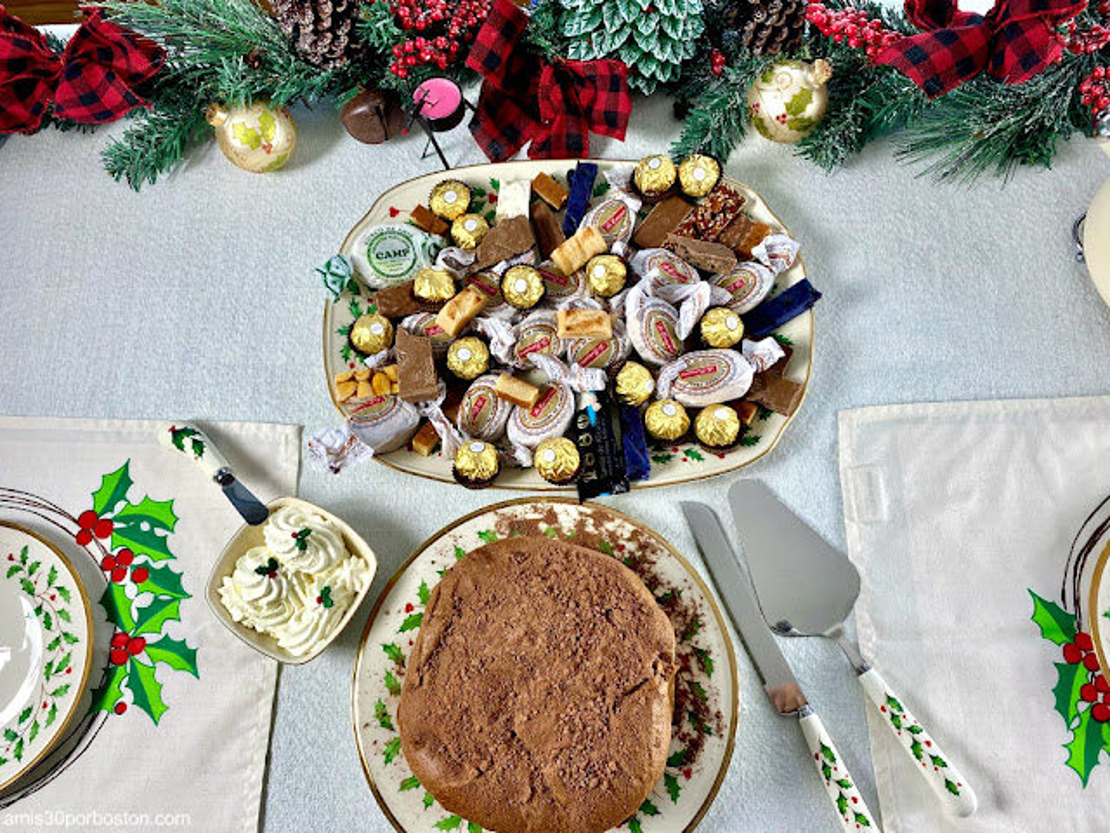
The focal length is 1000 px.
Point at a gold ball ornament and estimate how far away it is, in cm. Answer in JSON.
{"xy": [254, 134], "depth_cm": 76.3}
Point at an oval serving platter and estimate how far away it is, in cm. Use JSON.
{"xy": [528, 479], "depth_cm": 69.3}
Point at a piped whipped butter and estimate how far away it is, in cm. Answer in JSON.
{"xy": [295, 582], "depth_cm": 65.5}
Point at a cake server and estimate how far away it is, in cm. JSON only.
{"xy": [822, 609], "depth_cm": 66.6}
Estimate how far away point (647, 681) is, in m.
0.621
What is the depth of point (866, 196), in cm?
78.2
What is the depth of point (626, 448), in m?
0.688
